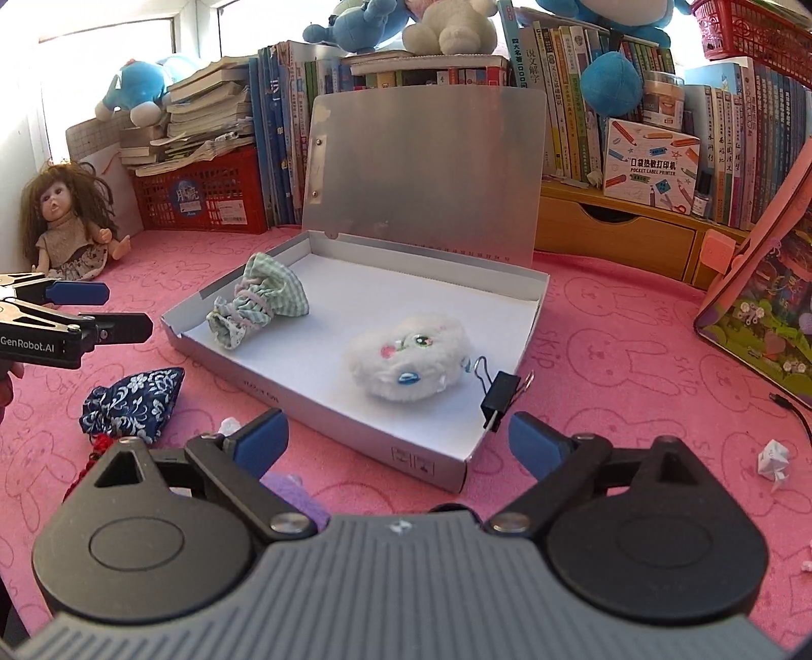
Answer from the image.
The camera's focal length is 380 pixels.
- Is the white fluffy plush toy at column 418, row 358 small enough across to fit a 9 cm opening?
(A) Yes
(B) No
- (A) Yes
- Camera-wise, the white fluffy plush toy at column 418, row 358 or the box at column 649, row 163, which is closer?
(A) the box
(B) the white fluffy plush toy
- (B) the white fluffy plush toy
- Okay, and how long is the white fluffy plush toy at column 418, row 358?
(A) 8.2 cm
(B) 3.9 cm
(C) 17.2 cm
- (A) 8.2 cm
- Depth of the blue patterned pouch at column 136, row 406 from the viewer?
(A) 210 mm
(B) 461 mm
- (A) 210 mm
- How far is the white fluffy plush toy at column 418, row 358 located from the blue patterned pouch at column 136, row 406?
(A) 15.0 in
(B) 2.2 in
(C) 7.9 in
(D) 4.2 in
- (C) 7.9 in
